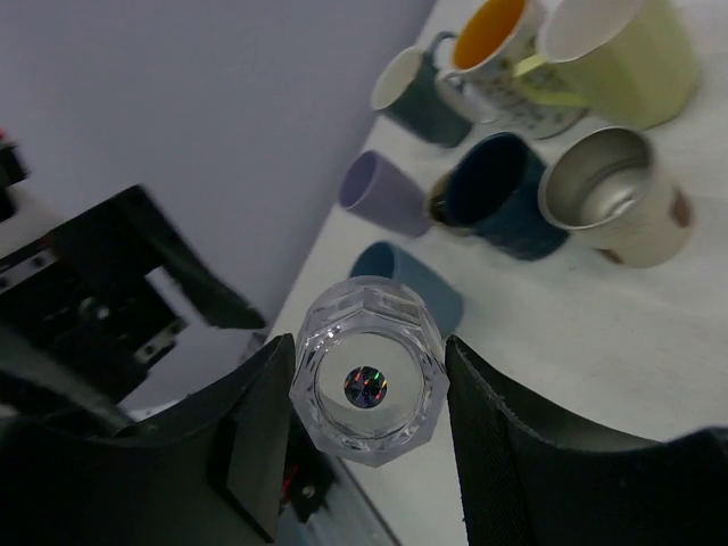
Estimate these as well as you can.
I'm curious how long the beige cup located at (x=607, y=192) is. Answer: 10.4 cm
Which lies at a shorter distance from the camera: the beige cup located at (x=607, y=192) or the lavender cup located at (x=378, y=192)? Answer: The beige cup
